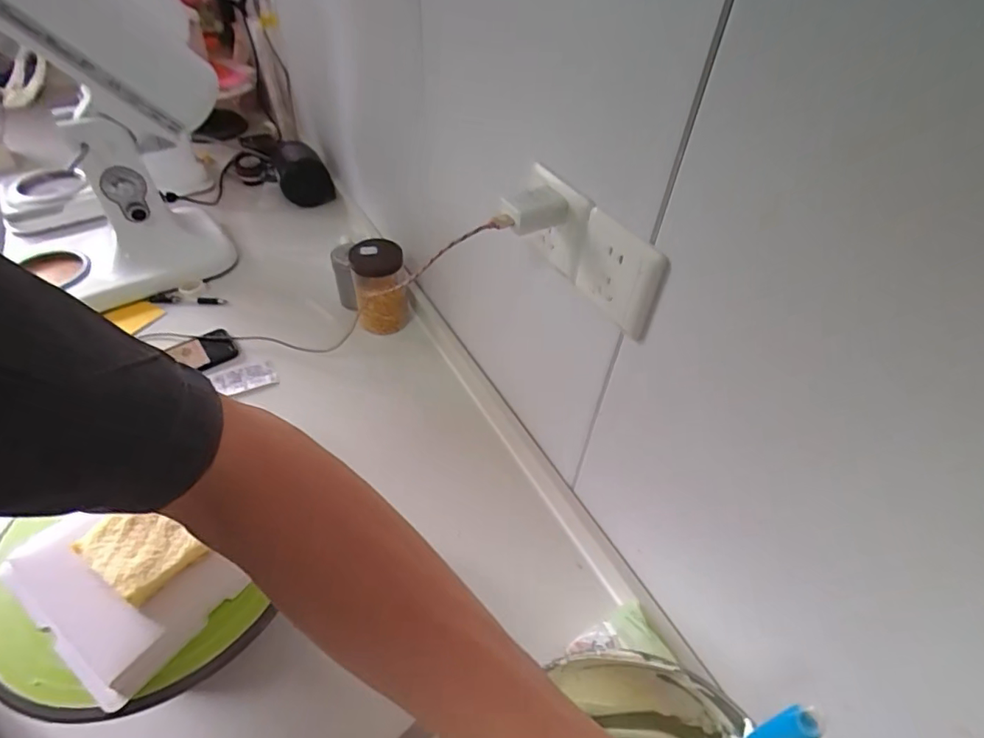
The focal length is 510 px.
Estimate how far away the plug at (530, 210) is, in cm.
44.2
